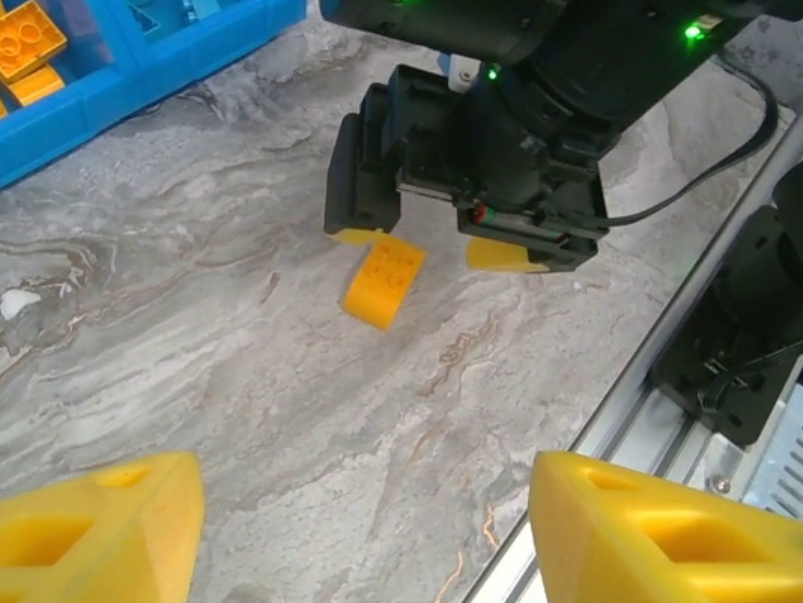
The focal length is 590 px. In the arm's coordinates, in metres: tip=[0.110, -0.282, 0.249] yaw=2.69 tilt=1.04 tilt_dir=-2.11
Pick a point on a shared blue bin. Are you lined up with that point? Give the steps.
Shared blue bin: at (137, 50)
Going straight down, the gripper lands at: (295, 596)
Gap right in the image ≈ -0.123 m
Gap up in the image ≈ 0.296 m
Image right, in the arm's axes = (cos(yaw), sin(yaw)) = (cos(2.69), sin(2.69)) = (-0.900, 0.436)
Image up, in the arm's axes = (-sin(yaw), cos(yaw)) = (-0.436, -0.900)
Move = gap right × image right + gap up × image up = -0.123 × (-0.900, 0.436) + 0.296 × (-0.436, -0.900) = (-0.018, -0.320) m
New position = tip + move = (0.110, -0.282) + (-0.018, -0.320) = (0.092, -0.602) m
Length of the move = √((-0.018)² + (-0.320)²) = 0.321 m
Lined up (within 0.02 m)? 0.321 ≥ 0.02, so no
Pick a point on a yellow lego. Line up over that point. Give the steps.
Yellow lego: at (14, 47)
Going straight down, the gripper lands at: (295, 596)
Gap right in the image ≈ -0.207 m
Gap up in the image ≈ 0.308 m
Image right, in the arm's axes = (cos(yaw), sin(yaw)) = (cos(2.69), sin(2.69)) = (-0.900, 0.436)
Image up, in the arm's axes = (-sin(yaw), cos(yaw)) = (-0.436, -0.900)
Move = gap right × image right + gap up × image up = -0.207 × (-0.900, 0.436) + 0.308 × (-0.436, -0.900) = (0.052, -0.367) m
New position = tip + move = (0.110, -0.282) + (0.052, -0.367) = (0.162, -0.649) m
Length of the move = √(0.052² + (-0.367)²) = 0.371 m
Lined up before the move (within 0.02 m)? 0.371 ≥ 0.02, so no
